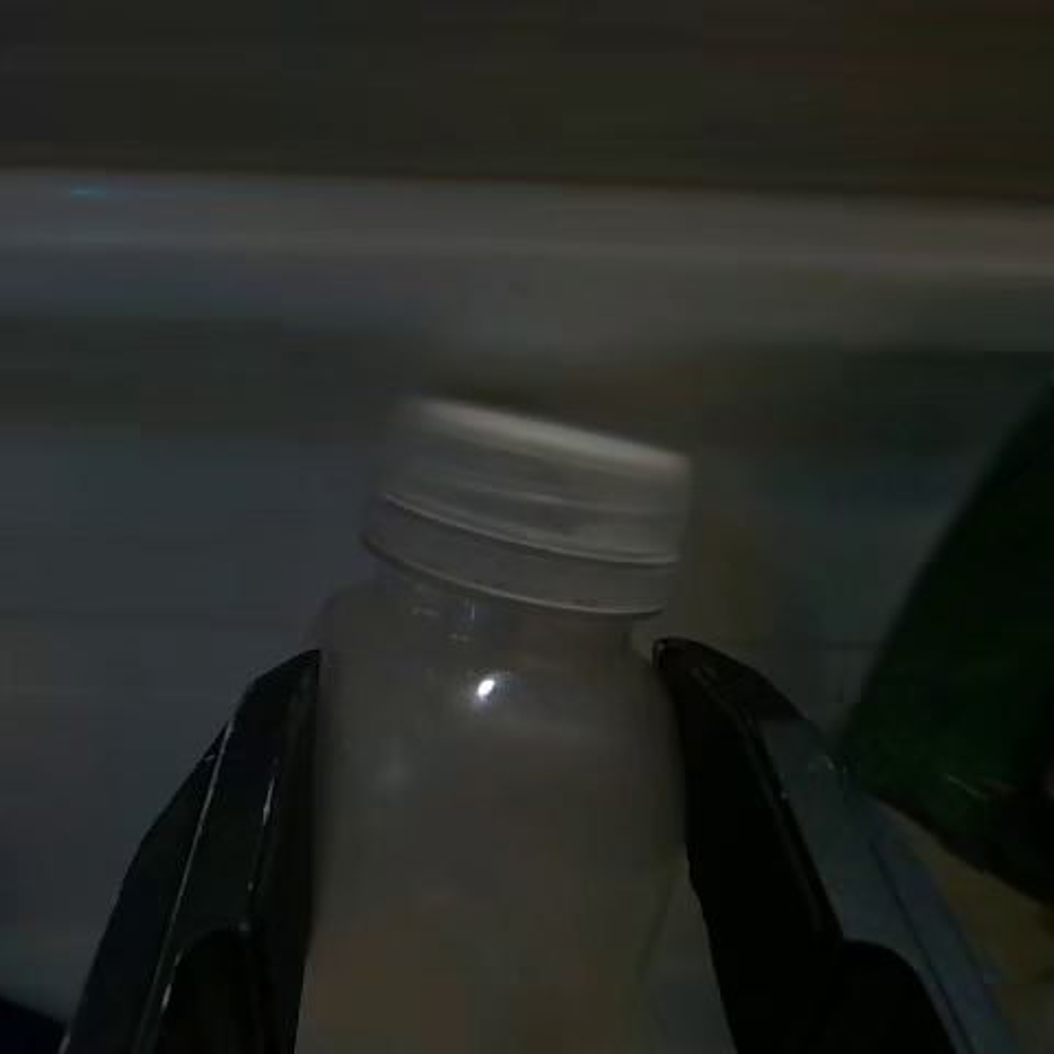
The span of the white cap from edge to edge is 1.7 cm.
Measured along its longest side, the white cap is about 3.1 cm.
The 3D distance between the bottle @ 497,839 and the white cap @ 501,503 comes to 3.5 cm.
